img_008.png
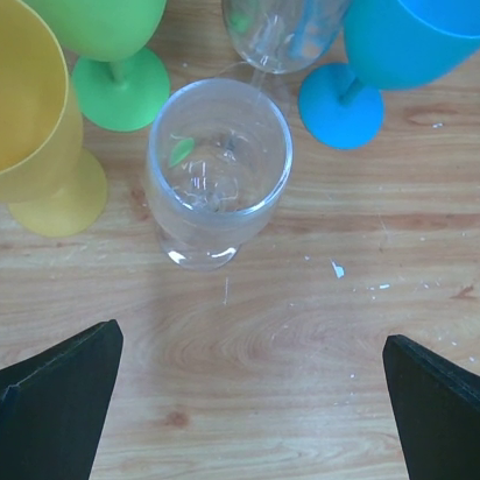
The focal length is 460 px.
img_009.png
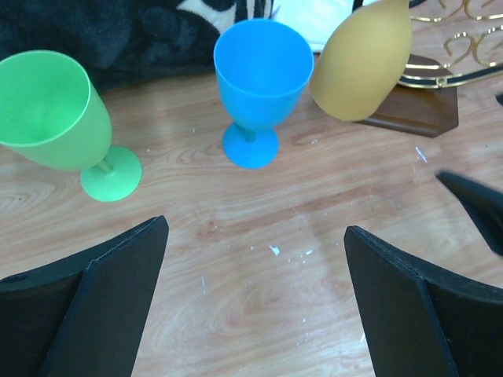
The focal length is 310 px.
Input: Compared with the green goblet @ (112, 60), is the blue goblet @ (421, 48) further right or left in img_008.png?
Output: right
